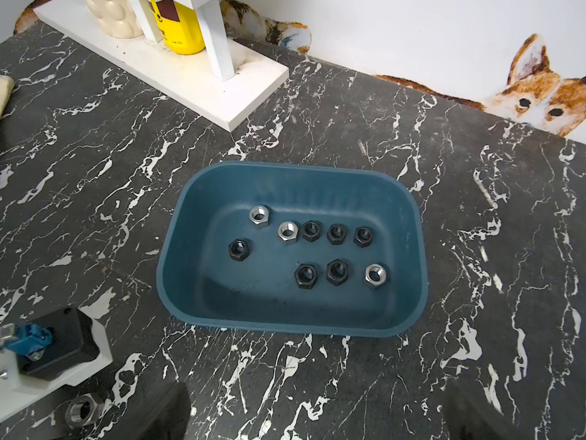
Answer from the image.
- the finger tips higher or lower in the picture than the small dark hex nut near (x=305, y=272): lower
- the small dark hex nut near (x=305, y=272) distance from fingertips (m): 0.215
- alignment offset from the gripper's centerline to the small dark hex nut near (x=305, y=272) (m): left by 0.015 and down by 0.081
